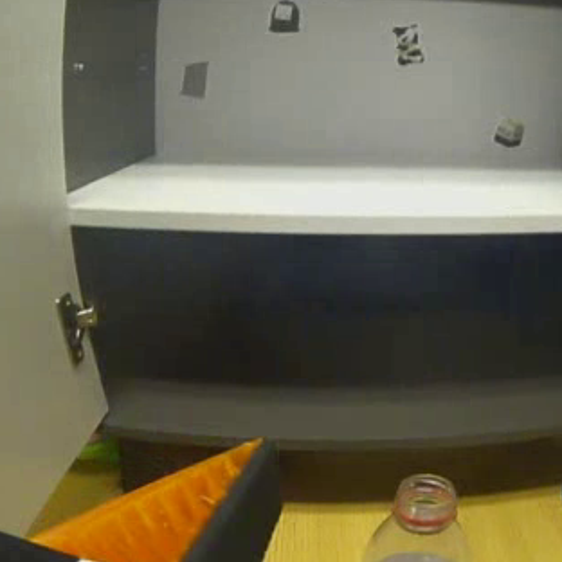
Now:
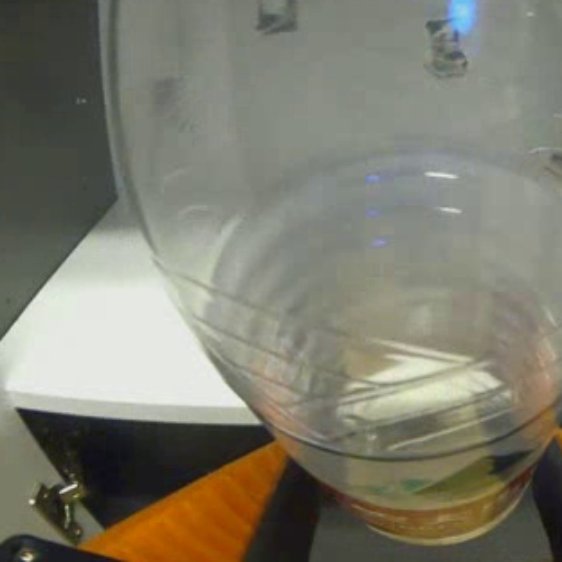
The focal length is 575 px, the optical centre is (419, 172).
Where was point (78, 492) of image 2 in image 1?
[90, 317]
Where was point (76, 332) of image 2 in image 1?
[121, 192]
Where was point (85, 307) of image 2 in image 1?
[128, 186]
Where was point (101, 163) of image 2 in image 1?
[146, 120]
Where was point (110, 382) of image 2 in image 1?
[143, 206]
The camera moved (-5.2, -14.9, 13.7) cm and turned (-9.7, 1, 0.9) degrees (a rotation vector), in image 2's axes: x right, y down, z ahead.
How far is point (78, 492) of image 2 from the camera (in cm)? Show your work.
In image 1: (90, 317)
Lens distortion: too large to triangulate
Depth ≈ 24.0 cm
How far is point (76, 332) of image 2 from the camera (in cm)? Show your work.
In image 1: (121, 192)
Lens distortion: too large to triangulate
Depth ≈ 27.0 cm
